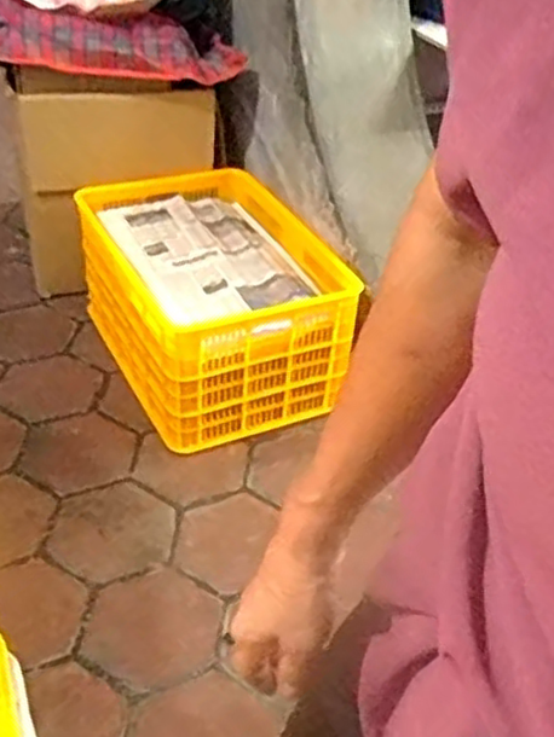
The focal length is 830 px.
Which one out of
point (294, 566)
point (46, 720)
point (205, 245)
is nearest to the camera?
point (294, 566)

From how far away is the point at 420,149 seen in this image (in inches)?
69.66

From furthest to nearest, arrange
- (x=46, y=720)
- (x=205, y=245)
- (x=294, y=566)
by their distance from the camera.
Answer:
1. (x=205, y=245)
2. (x=46, y=720)
3. (x=294, y=566)

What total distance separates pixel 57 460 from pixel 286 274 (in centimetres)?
60.6

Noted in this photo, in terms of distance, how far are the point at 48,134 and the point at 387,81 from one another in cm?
70.9

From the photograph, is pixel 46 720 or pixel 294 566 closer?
pixel 294 566

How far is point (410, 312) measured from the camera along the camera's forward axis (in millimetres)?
404

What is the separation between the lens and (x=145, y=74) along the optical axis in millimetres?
1749

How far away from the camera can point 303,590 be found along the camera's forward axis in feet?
1.635

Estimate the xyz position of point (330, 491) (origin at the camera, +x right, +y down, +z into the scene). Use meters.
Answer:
(0.031, 0.071, 0.470)

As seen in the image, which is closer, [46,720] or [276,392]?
[46,720]

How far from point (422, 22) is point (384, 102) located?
20.0cm

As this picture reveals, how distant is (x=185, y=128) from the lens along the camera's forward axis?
1894 mm

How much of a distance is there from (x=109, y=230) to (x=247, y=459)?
58.1 cm

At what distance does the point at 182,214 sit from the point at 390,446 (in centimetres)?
152.8

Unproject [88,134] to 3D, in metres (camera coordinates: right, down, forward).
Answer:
(-0.395, -0.492, 1.796)

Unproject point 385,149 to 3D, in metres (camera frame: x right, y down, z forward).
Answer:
(0.228, -0.453, 1.734)

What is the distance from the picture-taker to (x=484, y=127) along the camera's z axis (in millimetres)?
200

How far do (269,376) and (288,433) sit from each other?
5.32 inches

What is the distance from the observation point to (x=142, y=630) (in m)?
1.338

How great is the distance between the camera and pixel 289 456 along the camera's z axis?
64.98 inches

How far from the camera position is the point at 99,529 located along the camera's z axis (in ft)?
4.949

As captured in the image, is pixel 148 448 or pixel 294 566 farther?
pixel 148 448
